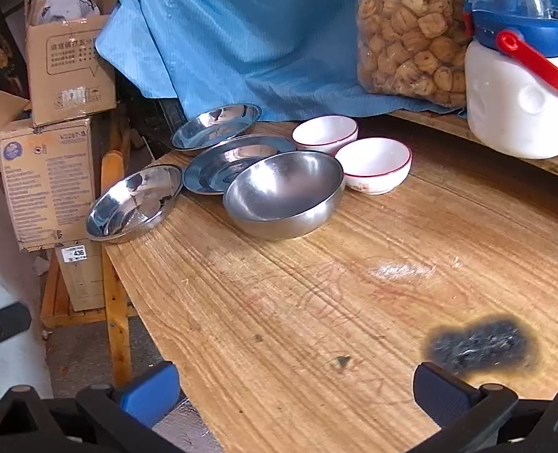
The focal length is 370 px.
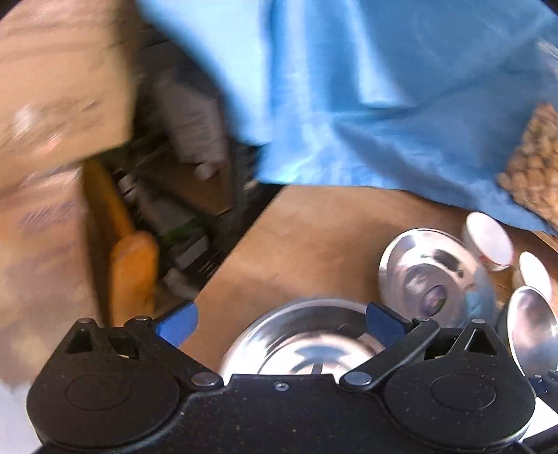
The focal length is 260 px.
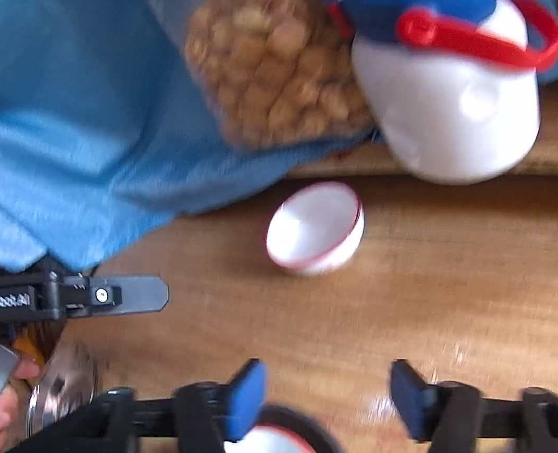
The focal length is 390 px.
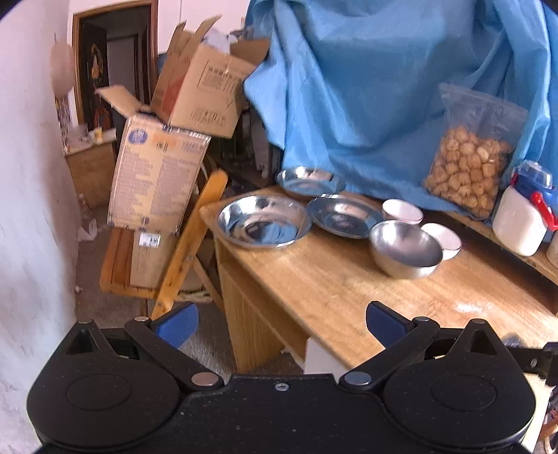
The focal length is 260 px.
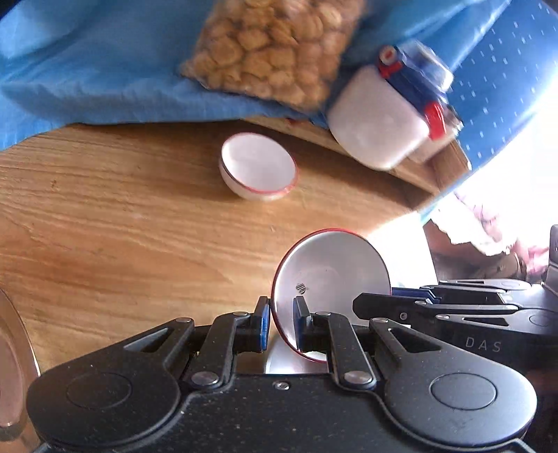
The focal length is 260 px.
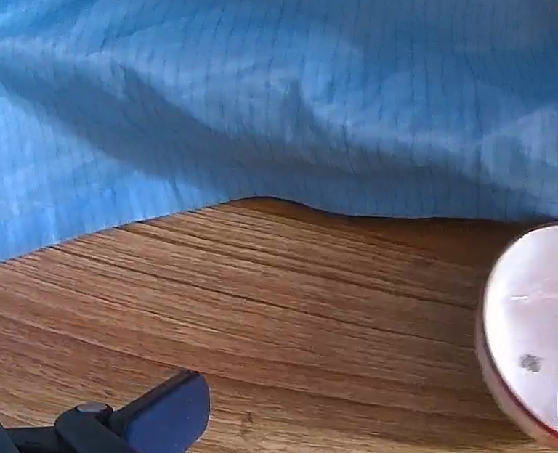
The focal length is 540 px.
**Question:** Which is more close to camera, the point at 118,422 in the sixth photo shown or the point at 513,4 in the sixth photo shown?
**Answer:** That would be the point at 118,422 in the sixth photo shown.

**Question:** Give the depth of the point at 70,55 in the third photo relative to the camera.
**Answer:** Looks like 360 mm.

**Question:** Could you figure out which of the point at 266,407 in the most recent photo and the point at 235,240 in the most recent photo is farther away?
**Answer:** The point at 235,240 in the most recent photo sits farther back.

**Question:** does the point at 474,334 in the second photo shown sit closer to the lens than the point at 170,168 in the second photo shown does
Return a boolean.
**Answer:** True

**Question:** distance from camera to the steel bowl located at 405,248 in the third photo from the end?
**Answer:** Approximately 432 mm.

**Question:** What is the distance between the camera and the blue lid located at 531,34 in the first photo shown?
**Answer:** Looks like 215 mm.

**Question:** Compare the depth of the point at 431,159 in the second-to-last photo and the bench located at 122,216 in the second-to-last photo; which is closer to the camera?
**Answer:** The bench located at 122,216 in the second-to-last photo, it seems.

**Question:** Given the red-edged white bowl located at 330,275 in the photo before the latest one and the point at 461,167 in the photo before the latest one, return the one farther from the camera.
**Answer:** The point at 461,167 in the photo before the latest one is the farther one.

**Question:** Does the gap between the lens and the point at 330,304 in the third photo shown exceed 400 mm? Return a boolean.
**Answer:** False

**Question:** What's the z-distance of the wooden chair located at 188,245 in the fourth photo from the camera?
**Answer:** 693 mm, roughly.

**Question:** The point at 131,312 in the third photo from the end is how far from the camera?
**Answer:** Maybe 1207 mm.

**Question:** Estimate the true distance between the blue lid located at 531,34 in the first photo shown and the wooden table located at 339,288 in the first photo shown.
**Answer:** ~283 mm

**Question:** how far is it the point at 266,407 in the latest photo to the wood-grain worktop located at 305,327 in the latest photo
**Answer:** About 35 mm.

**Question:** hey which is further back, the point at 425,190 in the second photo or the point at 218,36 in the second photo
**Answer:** The point at 425,190 in the second photo lies farther out.

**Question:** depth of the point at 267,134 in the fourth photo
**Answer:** Roughly 565 mm.

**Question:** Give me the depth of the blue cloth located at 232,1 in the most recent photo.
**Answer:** Its depth is about 200 mm.

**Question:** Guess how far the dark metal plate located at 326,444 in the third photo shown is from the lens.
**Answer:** It's about 185 mm away.

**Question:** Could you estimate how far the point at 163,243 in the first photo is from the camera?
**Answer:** 453 mm or so.

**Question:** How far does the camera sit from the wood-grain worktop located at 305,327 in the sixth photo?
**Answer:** The depth is 207 mm.

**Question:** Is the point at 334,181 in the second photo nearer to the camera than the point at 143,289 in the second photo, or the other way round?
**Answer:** the point at 143,289 in the second photo

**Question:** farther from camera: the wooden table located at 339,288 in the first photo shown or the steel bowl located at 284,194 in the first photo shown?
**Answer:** The steel bowl is farther.

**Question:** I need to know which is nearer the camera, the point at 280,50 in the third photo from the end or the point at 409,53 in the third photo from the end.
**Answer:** Closer: the point at 409,53 in the third photo from the end

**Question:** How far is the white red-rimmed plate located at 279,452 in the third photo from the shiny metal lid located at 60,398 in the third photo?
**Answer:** About 359 mm apart.

